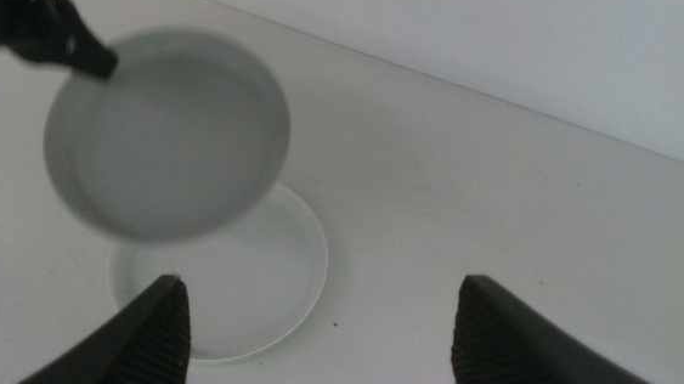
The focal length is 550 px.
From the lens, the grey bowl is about 444 mm away.
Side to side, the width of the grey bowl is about 183 mm.
